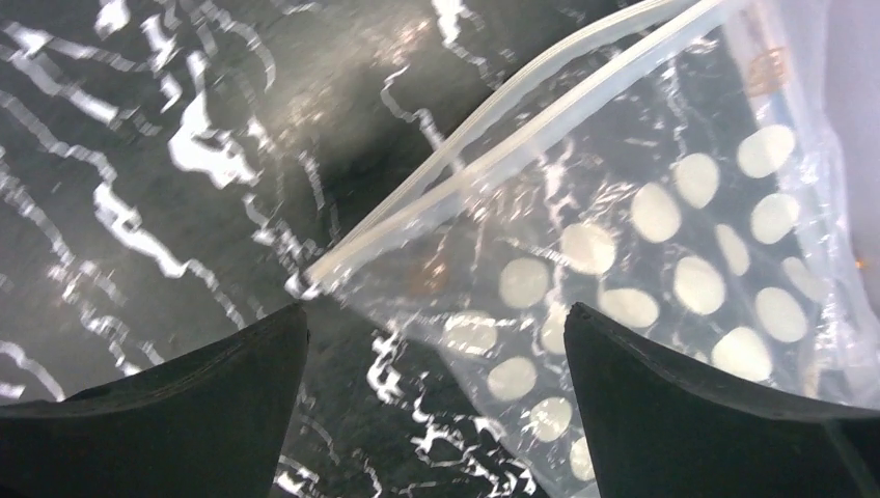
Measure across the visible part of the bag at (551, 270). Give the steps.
Physical size ~ 28.0 cm
Edge pixels: (379, 325), (843, 177)
Size in pixels = sqrt((843 - 379)**2 + (325 - 177)**2) = 487 px
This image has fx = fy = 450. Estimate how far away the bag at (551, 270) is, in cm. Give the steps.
Depth = focal length * physical size / size in pixels = 450 * 28.0 / 487 = 25.9 cm
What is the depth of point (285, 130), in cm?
20.5
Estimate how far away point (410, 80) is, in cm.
20.5
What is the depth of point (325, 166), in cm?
21.3
